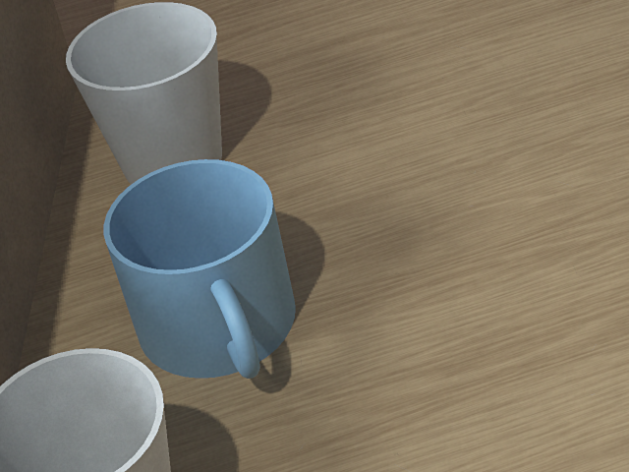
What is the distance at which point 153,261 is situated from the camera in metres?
0.747

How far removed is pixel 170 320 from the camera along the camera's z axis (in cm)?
68.0

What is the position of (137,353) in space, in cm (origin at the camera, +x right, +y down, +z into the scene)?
(-9.7, 6.4, 72.8)

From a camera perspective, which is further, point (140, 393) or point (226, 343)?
point (226, 343)

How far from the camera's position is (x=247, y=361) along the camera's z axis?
0.652 metres

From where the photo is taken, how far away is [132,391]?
0.613m

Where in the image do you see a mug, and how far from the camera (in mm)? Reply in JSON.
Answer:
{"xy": [201, 298], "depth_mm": 668}

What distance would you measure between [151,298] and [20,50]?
21.6 cm

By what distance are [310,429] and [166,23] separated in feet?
0.961

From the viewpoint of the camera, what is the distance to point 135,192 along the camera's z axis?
71.4 centimetres

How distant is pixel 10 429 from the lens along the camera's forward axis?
606 millimetres

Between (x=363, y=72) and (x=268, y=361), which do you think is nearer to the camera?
(x=268, y=361)

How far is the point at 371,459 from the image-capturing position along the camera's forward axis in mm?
651

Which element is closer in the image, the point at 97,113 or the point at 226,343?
the point at 226,343

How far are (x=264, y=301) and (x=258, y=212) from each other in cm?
5.7

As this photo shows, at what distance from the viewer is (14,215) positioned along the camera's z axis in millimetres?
756

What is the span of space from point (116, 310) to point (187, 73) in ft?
0.464

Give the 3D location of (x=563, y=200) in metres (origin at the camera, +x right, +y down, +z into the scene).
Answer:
(0.144, -0.021, 0.771)
